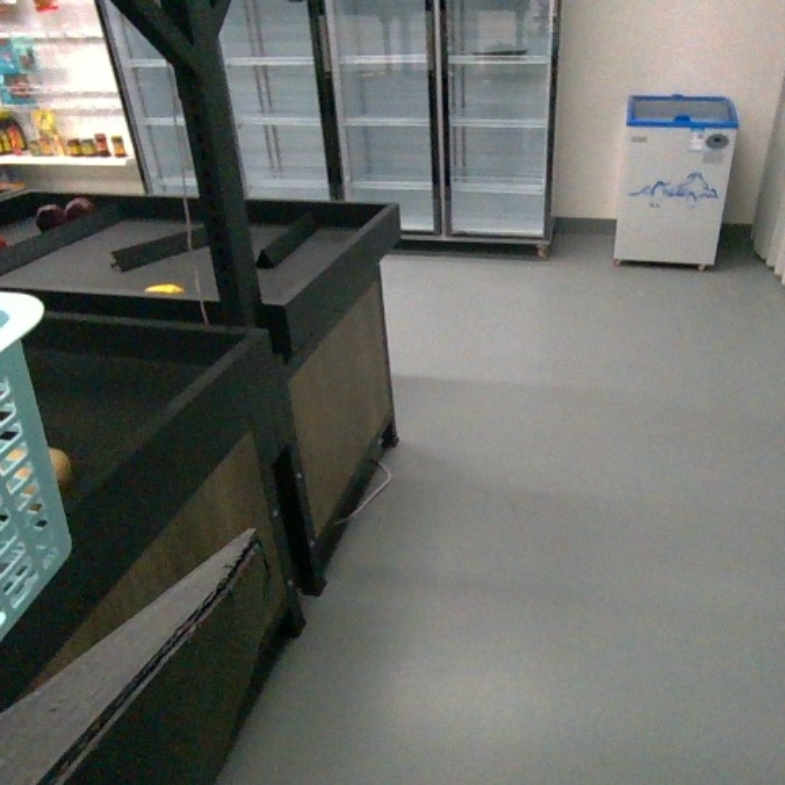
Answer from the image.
the basket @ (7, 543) side-to-side offset from the gripper axis (centimeters; count left as positive):
+26.8
the basket approach depth from the gripper tips (centimeters):
19.7
